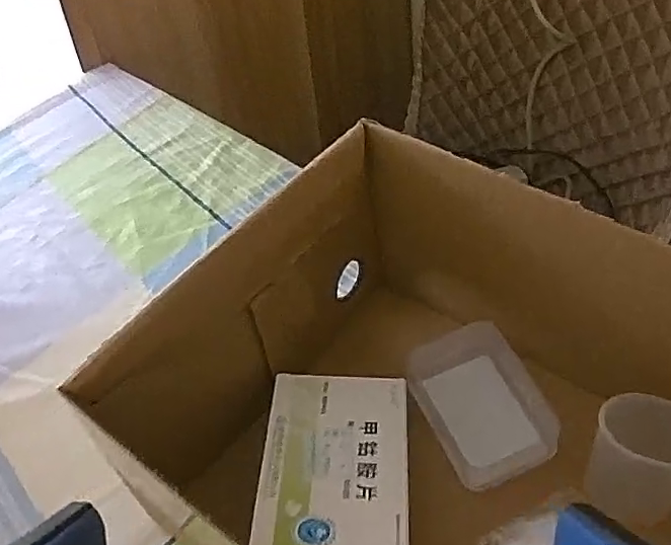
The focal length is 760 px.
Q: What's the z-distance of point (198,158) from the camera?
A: 60.4 cm
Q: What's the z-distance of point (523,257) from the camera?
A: 38.4 cm
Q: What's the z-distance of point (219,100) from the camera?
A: 88.3 cm
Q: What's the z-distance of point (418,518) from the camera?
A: 37.7 cm
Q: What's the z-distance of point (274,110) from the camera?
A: 96.2 cm
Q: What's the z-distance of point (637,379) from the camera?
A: 37.9 cm
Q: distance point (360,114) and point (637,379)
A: 78.1 cm
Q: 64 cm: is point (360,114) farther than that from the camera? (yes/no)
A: yes
